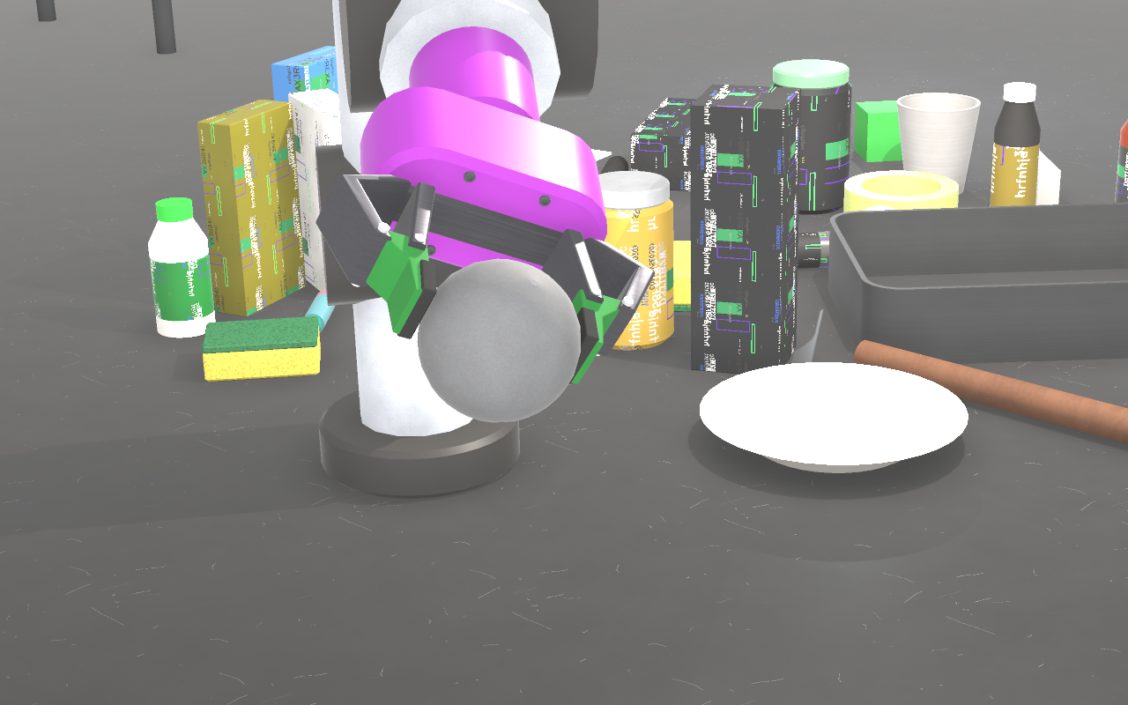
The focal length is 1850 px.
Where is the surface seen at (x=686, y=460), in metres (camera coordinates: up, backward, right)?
(-0.076, -1.310, 0.086)

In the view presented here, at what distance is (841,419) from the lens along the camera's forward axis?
53.63 inches

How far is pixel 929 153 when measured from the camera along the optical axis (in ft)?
6.198

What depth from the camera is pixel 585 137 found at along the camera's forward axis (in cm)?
218.4

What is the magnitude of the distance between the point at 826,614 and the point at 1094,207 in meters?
0.699

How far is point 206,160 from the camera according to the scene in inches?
62.24

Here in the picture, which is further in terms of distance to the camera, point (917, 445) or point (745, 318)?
point (745, 318)

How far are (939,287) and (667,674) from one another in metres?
0.528

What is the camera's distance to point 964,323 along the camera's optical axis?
1459 mm

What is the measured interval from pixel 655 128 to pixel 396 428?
784mm

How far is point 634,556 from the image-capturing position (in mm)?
1174

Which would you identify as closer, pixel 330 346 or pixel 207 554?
pixel 207 554

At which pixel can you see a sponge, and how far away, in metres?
(261, 348), 1.469 metres

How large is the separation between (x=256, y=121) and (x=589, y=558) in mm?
600

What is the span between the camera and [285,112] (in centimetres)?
162.6

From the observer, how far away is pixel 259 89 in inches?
97.22

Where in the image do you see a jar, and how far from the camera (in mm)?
(820, 130), 1828 mm

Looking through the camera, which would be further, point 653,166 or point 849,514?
point 653,166

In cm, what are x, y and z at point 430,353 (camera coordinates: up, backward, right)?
(-0.1, -70.3, -5.1)
